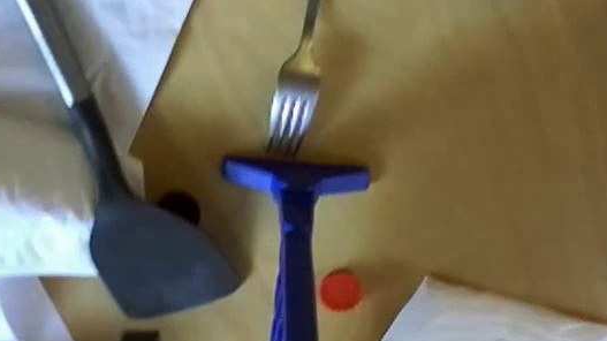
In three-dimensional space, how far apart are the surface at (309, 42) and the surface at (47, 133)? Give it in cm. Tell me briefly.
About 18 centimetres.
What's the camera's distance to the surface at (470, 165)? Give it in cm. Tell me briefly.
Looks like 59 centimetres.
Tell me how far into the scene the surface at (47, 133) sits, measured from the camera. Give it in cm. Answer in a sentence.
It's roughly 55 centimetres from the lens.
